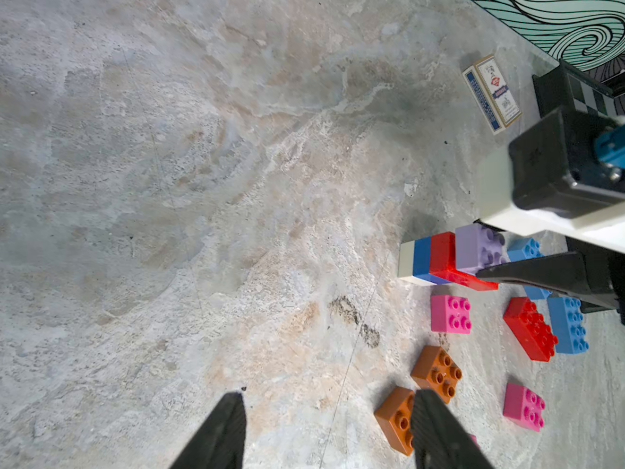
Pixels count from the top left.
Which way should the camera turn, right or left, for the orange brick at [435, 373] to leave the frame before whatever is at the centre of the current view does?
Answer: Left
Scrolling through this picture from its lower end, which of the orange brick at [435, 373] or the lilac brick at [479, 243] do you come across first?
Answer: The orange brick
